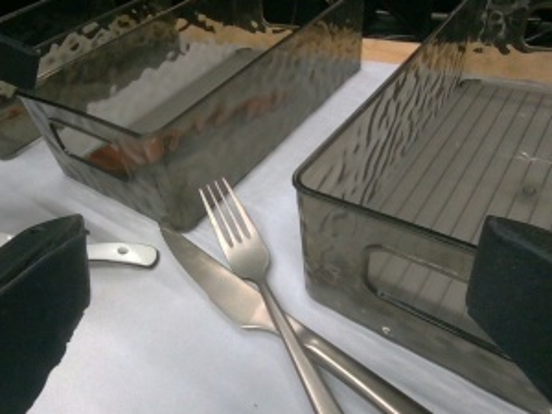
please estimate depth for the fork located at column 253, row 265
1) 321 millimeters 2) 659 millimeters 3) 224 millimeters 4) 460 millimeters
3

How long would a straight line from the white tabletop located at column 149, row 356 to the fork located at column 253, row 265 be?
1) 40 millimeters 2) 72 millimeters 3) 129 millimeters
2

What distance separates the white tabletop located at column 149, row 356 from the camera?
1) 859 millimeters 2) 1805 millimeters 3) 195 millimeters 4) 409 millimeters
3

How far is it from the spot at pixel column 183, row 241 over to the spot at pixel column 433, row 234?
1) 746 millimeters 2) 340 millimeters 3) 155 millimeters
3

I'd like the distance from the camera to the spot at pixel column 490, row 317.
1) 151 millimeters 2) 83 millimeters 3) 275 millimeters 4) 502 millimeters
2

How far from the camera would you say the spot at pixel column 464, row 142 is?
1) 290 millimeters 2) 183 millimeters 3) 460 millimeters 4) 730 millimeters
1

